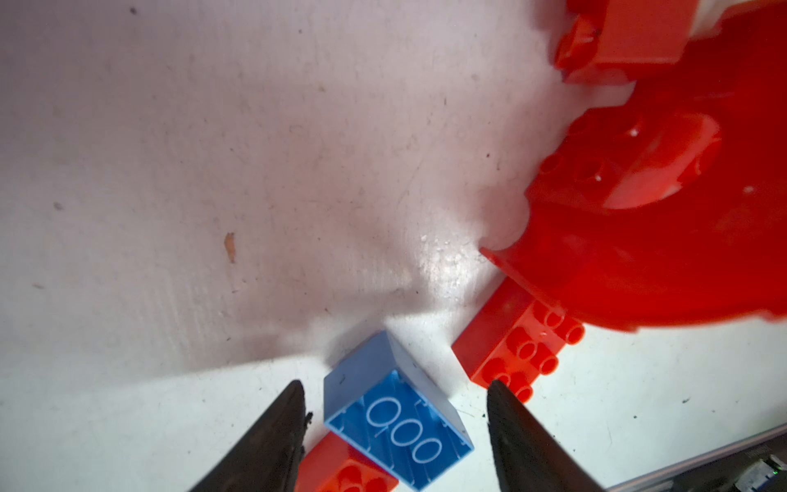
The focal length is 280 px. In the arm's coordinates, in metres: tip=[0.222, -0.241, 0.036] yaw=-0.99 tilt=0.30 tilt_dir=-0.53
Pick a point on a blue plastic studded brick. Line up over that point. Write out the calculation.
Blue plastic studded brick: at (395, 421)
Spot straight below the gripper: (394, 397)
Error right in the image ~ 0.000 m
Error up in the image ~ -0.009 m
Image right, in the arm's axes = (cos(yaw), sin(yaw)) = (cos(-0.99), sin(-0.99)) = (0.549, -0.836)
Image up, in the arm's axes = (-sin(yaw), cos(yaw)) = (0.836, 0.549)
Move = error right * image right + error up * image up = 0.000 * (0.549, -0.836) + (-0.009) * (0.836, 0.549) = (-0.008, -0.005) m
Goal = tip + move = (0.222, -0.241) + (-0.008, -0.005) = (0.214, -0.246) m
Distance to move = sqrt((-0.008)**2 + (-0.005)**2) = 0.009 m
Lined up already (within 0.02 m)? 0.009 < 0.02, so yes
